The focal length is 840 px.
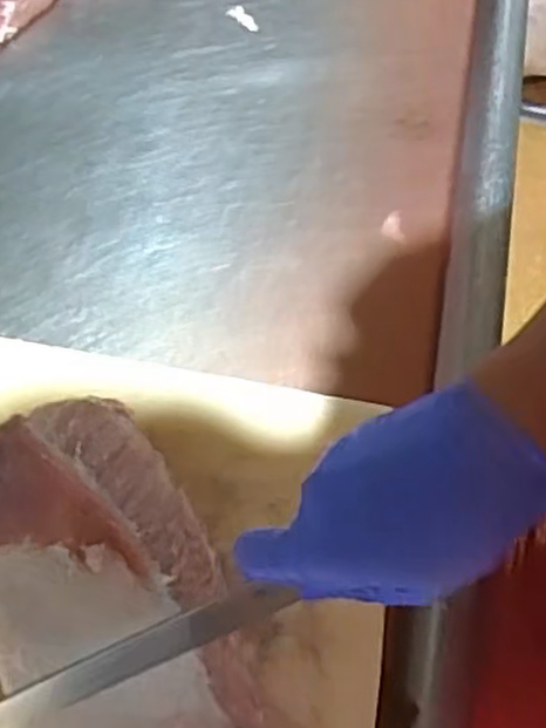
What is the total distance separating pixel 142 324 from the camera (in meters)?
0.59

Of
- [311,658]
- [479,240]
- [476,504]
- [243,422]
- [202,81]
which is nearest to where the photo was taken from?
[476,504]

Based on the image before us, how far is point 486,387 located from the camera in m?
0.36

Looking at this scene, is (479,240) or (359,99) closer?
(479,240)

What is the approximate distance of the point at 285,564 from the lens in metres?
0.36

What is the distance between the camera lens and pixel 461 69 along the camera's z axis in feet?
2.37

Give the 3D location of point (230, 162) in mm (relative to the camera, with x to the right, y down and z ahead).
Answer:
(-34, -163, 665)

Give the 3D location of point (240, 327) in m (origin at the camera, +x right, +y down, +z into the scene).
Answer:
(-0.023, -0.026, 0.594)

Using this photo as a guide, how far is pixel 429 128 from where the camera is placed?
2.275ft

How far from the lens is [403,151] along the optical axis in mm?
680

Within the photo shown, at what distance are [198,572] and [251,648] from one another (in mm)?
52

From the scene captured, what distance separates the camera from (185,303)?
23.79 inches

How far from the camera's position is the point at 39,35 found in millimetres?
723

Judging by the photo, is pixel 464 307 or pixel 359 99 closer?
pixel 464 307

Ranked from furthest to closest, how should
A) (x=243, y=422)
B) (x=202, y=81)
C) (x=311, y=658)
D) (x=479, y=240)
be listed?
(x=202, y=81) → (x=479, y=240) → (x=243, y=422) → (x=311, y=658)

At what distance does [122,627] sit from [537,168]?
5.156ft

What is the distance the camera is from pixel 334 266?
621 mm

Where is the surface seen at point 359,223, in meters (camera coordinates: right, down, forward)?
(0.067, -0.109, 0.643)

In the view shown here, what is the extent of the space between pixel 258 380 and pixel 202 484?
8.6 centimetres

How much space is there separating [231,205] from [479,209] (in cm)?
18.8

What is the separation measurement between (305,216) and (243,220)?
0.05 meters

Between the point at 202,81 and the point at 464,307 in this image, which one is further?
the point at 202,81

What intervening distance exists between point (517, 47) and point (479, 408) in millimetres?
476
